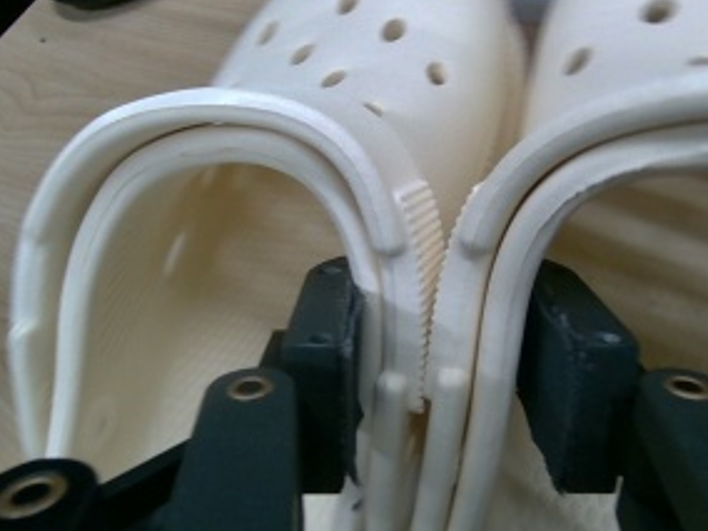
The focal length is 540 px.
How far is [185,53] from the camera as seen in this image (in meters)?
0.298

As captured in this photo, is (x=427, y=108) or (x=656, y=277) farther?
(x=656, y=277)

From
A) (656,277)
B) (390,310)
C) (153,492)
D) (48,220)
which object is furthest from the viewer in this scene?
(656,277)

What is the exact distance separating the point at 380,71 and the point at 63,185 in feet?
0.224

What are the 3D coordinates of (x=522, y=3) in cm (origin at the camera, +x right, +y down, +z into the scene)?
(6.7, -10.4, 21.0)

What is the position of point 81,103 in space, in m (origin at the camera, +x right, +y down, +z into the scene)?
(-0.151, -0.090, 0.312)

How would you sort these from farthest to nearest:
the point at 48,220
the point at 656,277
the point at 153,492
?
the point at 656,277
the point at 48,220
the point at 153,492

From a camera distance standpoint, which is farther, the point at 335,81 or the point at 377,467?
the point at 335,81

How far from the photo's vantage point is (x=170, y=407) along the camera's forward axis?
0.613 feet

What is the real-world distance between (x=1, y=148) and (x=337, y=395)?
323 mm

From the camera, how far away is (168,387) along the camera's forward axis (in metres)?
0.188

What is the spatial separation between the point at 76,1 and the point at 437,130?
33.7cm

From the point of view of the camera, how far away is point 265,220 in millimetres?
216

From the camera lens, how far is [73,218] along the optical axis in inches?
4.49

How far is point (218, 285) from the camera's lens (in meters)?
0.211

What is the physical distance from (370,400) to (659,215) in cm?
12.2

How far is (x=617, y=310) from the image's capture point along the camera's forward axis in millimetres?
154

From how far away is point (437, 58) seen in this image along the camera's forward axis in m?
0.125

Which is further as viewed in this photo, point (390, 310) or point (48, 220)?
point (48, 220)

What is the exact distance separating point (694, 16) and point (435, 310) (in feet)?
0.212

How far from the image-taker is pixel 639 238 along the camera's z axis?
161 mm

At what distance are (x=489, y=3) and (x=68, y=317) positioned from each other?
137mm

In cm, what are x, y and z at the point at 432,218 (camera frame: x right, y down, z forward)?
(1.4, -0.8, 9.2)
